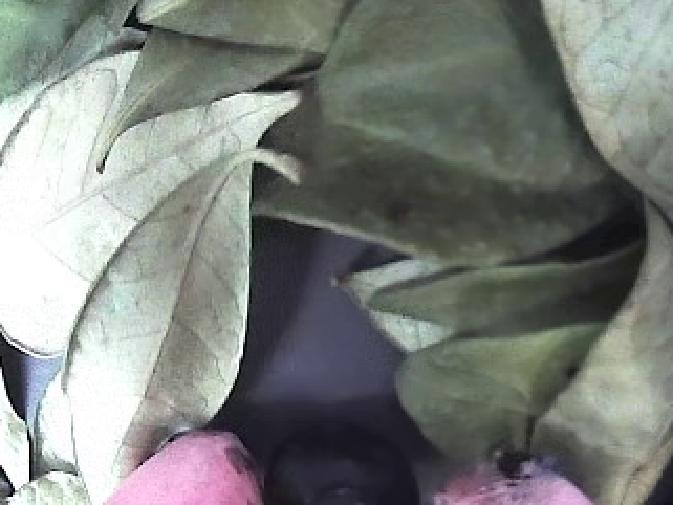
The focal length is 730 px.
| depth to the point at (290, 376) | 10.2 cm |
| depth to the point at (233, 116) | 10.5 cm |
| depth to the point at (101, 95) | 10.8 cm |
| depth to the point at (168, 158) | 10.5 cm |
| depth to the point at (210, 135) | 10.5 cm |
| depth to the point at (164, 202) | 10.5 cm |
